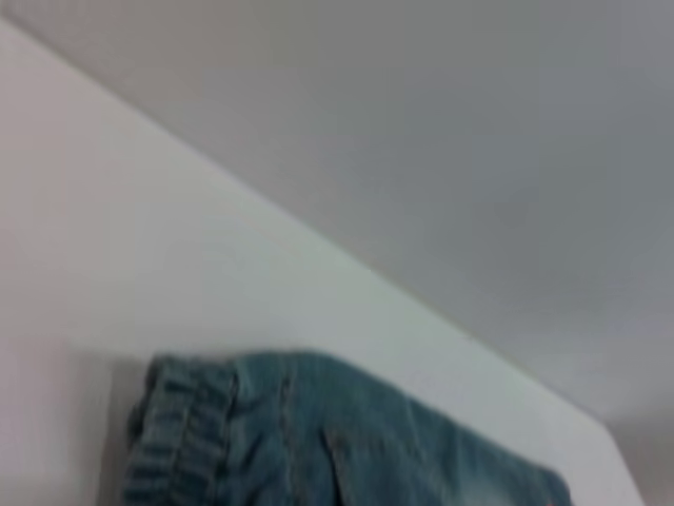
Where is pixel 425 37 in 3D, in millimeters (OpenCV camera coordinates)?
(52, -118, 349)

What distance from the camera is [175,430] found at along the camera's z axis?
24.7 cm

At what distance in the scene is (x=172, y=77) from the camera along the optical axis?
0.352 m

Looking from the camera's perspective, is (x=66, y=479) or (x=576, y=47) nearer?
(x=66, y=479)

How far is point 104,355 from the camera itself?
26.7 centimetres

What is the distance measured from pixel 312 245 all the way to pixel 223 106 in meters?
0.123

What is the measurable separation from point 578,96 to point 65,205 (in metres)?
0.307

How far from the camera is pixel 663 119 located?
17.25 inches

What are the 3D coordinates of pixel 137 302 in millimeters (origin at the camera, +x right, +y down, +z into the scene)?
(-88, 21, 295)

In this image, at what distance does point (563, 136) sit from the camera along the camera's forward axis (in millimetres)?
431

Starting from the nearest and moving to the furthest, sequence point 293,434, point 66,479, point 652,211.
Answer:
point 66,479, point 293,434, point 652,211

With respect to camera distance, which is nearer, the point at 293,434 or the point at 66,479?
the point at 66,479

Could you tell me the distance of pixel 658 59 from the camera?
393 mm

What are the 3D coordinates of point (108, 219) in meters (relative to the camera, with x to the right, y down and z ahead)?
(-0.103, -0.017, 0.301)

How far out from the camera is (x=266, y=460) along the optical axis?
0.290 meters

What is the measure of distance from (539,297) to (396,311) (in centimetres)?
16.7

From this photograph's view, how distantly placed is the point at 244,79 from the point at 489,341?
408 millimetres

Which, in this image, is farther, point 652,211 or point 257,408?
point 652,211

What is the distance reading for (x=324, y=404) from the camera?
0.352 metres

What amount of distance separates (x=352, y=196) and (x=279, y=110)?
9.5cm

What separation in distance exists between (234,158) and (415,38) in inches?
5.07

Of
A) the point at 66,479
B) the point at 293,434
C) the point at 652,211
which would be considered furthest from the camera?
the point at 652,211

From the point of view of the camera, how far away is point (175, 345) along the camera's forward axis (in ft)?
0.991
